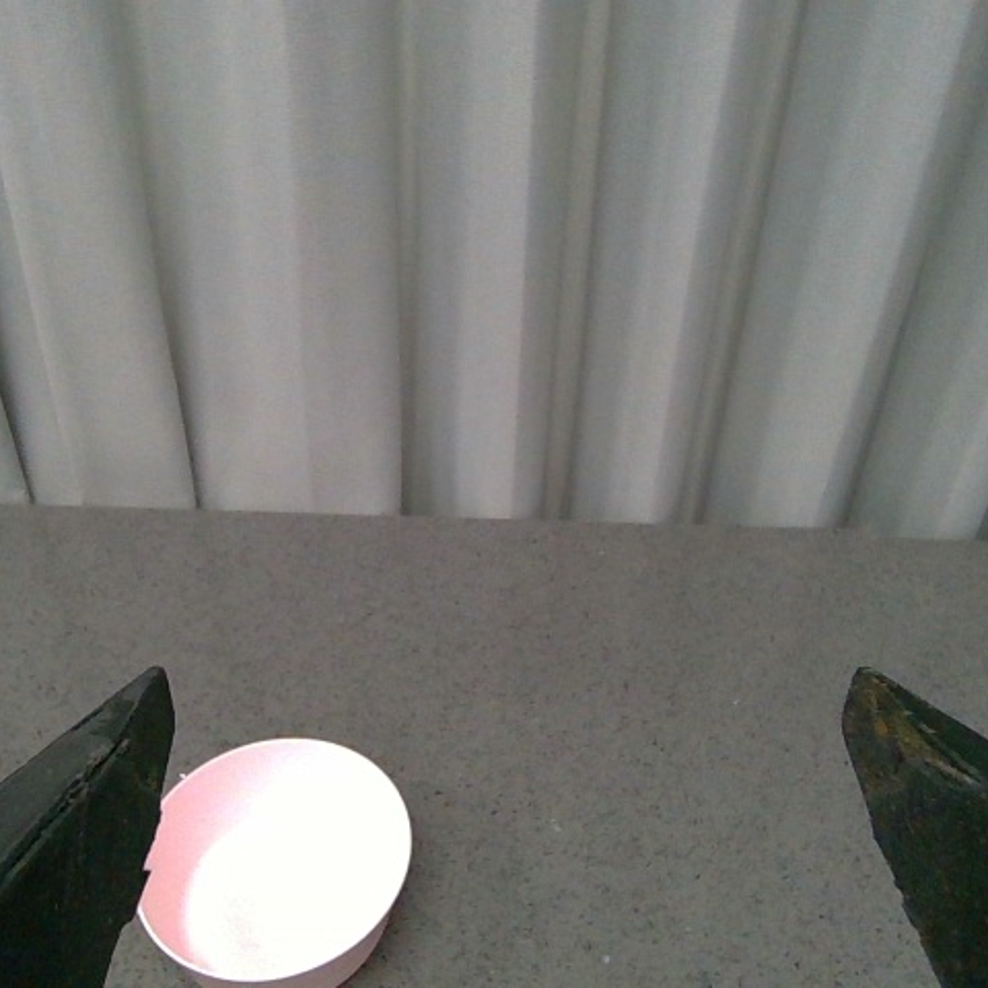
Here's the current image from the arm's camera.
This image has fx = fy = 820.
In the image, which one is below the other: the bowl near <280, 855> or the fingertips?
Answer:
In the image, the bowl near <280, 855> is below the fingertips.
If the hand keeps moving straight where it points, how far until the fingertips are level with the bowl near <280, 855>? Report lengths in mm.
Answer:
190 millimetres or so.
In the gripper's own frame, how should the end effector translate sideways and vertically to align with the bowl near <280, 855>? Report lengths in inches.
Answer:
You'd move 3.2 inches to the left and 11.3 inches down.
